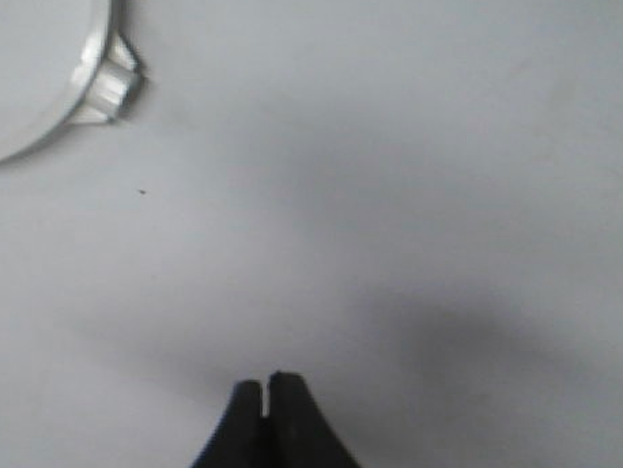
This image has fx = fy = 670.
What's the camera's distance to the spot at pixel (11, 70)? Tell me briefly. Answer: Looks like 235 millimeters.
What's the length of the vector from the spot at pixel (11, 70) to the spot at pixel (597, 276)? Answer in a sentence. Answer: My estimate is 232 millimeters.
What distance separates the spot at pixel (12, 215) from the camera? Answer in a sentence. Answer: The depth is 242 millimeters.
